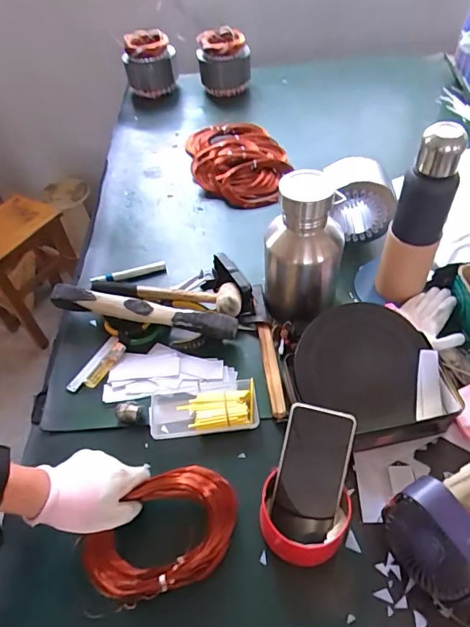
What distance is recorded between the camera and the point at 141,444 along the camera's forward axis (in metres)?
0.658

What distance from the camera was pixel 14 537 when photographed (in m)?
0.531

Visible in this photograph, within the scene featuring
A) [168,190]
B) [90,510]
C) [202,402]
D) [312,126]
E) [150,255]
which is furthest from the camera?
[312,126]

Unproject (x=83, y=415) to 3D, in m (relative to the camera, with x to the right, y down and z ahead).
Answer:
(-0.231, 0.155, 0.686)

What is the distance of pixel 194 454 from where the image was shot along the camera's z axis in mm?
644

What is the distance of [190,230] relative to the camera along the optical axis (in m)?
0.960

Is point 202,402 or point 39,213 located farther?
point 39,213

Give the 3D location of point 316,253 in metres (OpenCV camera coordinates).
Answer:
(0.121, -0.089, 0.669)

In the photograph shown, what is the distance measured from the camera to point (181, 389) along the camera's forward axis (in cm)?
69.7

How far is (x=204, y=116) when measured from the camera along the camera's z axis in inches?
49.95

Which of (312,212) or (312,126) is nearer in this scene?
(312,212)

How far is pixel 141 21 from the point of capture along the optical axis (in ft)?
4.906

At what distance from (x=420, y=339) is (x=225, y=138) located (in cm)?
72.7

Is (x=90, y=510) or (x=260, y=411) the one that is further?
(x=260, y=411)

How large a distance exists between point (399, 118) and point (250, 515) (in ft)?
4.506

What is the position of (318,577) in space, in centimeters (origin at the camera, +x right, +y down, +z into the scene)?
(9.9, 31.3, 53.5)

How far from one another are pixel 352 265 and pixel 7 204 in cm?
128.3

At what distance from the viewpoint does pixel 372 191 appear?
0.799 metres

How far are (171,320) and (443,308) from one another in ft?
1.473

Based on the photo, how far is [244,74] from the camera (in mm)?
1243

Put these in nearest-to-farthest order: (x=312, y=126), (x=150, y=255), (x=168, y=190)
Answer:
(x=150, y=255), (x=168, y=190), (x=312, y=126)

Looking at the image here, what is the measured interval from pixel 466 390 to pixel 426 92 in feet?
3.792

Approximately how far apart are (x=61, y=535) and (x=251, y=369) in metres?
0.346
